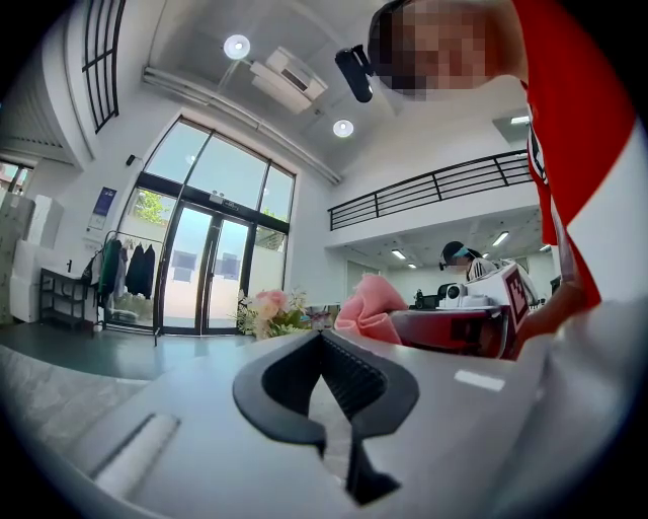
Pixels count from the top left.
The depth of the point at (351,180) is 451.0 cm.
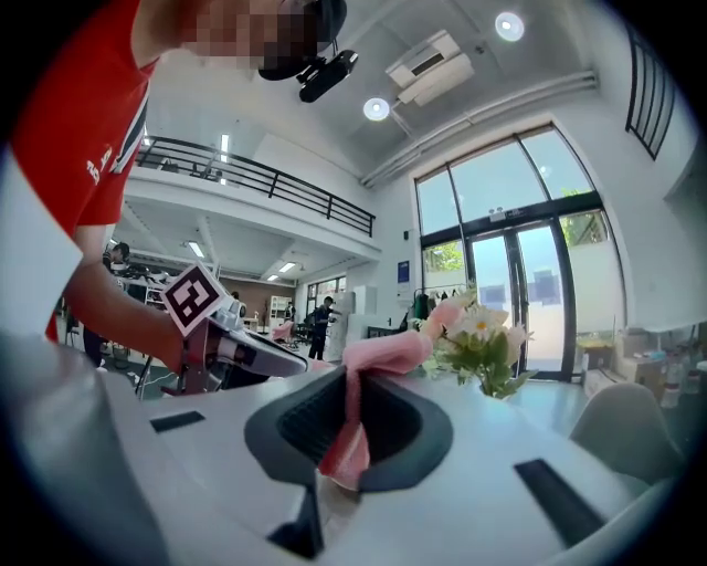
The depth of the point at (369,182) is 425.4 cm.
